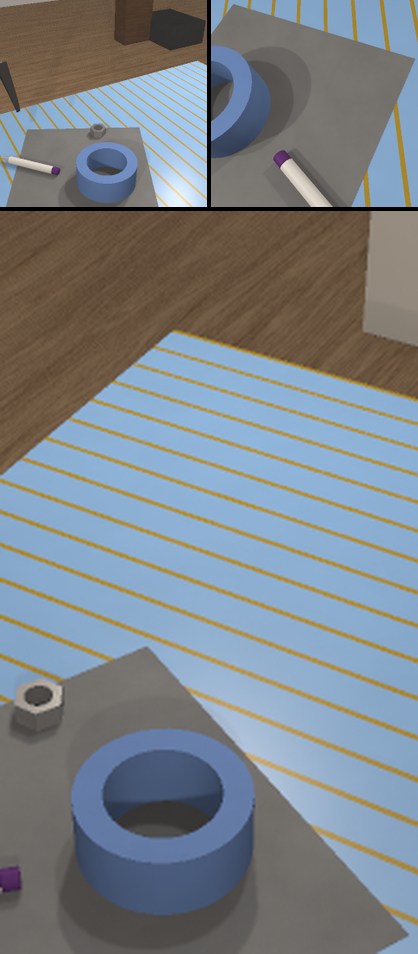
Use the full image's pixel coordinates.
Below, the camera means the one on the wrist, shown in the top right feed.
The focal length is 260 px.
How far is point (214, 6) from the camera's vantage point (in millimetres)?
399

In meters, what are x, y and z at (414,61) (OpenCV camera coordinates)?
(0.113, -0.047, 0.287)

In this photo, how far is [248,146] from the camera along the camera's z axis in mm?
296

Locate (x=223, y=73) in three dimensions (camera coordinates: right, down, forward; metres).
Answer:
(-0.106, -0.035, 0.318)

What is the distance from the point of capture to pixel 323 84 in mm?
303

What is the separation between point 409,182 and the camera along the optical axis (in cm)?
24.1

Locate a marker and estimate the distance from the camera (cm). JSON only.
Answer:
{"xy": [318, 201], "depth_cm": 24.1}

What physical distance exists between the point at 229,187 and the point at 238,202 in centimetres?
2.0

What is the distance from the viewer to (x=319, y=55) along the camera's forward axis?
0.32 metres

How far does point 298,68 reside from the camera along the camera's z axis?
1.050 feet

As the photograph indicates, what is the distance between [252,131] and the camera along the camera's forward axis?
286 millimetres

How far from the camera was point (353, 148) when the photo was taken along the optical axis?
0.872 feet
